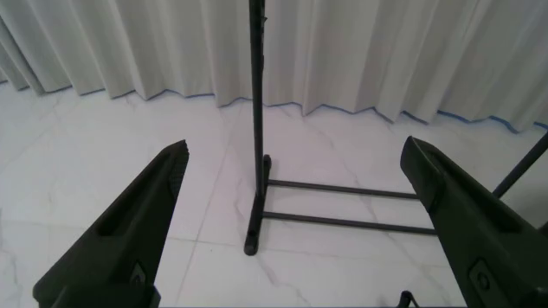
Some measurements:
camera to the spot at column 97, row 133 distance pls
Reply in plain English.
The camera is 1.21 m from the spot at column 97, row 133.

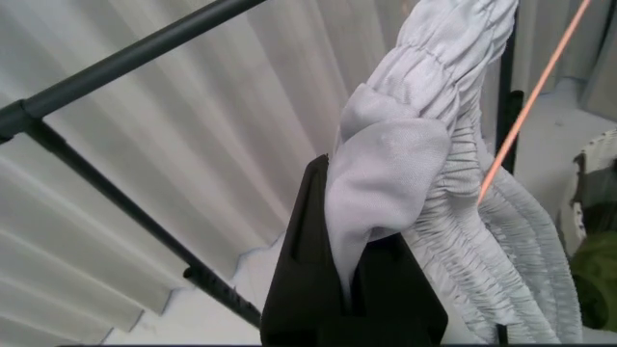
camera to the spot at column 167, row 45 distance pls
Reply in plain English.
The camera is 0.38 m from the spot at column 167, row 45.

